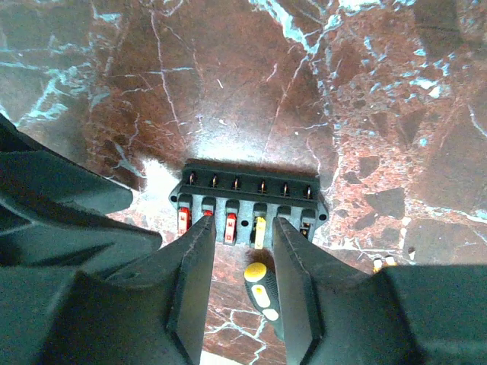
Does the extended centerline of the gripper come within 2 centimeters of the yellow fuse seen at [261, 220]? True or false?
False.
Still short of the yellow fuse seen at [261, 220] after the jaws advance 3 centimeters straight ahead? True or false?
False.
